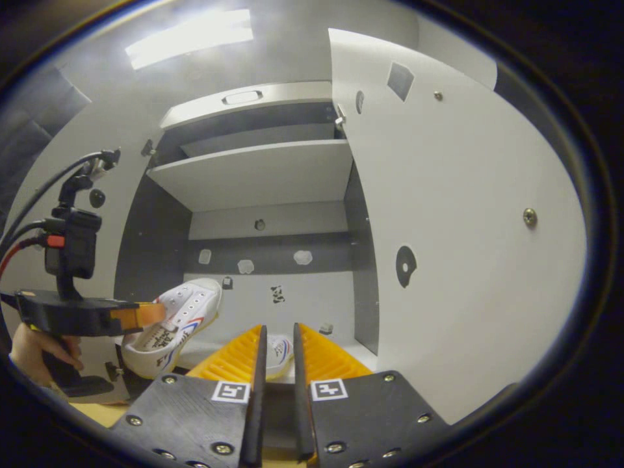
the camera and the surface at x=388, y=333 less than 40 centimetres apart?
Yes
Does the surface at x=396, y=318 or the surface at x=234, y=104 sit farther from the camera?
surface at x=234, y=104
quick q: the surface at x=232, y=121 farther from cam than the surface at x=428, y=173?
Yes
